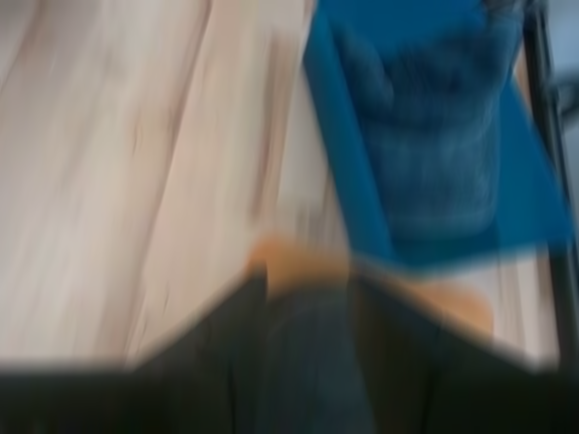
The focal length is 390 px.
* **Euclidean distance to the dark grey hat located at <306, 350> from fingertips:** 5.6 in
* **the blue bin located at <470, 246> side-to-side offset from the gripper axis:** 7.0 in right
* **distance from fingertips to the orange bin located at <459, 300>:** 8.7 in
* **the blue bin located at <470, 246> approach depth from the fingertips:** 9.6 in
